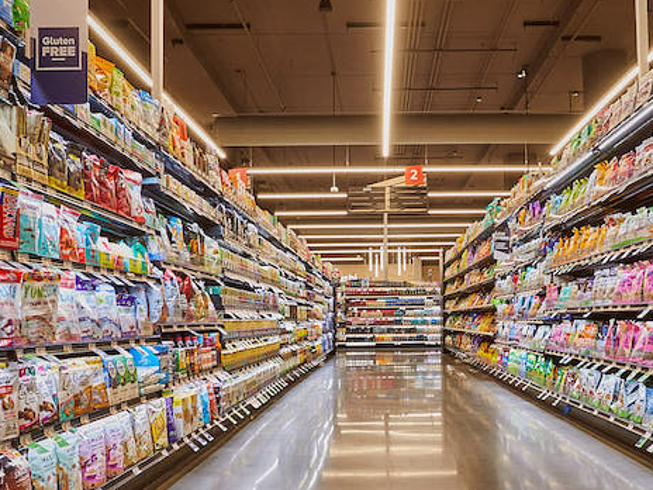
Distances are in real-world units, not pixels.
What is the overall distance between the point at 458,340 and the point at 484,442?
960 centimetres

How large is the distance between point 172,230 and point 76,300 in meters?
1.60

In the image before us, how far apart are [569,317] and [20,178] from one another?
4.96m

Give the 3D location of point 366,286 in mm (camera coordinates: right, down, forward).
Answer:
(1442, 1451, 18722)

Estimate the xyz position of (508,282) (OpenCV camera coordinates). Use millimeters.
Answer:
(2716, 555, 7913)

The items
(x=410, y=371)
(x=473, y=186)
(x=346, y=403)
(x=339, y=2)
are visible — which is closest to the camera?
(x=346, y=403)

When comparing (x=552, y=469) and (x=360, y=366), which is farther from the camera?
(x=360, y=366)

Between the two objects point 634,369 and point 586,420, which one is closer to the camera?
point 634,369

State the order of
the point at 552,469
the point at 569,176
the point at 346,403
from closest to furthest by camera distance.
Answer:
the point at 552,469 → the point at 569,176 → the point at 346,403

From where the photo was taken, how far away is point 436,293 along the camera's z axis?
1832 cm

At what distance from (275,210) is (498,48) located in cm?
1287

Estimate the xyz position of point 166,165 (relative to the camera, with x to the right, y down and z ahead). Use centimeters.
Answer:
(-113, -55, 443)

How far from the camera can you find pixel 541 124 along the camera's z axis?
11557 mm

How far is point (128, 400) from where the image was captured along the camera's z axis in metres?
3.24

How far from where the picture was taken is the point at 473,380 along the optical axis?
29.5 feet

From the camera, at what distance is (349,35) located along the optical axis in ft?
33.1

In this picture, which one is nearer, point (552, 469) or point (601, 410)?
point (552, 469)

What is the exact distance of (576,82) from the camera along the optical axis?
11.3 m

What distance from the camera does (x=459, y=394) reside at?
7227mm

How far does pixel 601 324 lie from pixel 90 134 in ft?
13.5

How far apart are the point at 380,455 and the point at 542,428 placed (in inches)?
70.2

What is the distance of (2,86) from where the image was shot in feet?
8.33

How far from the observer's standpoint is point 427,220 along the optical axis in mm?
20356
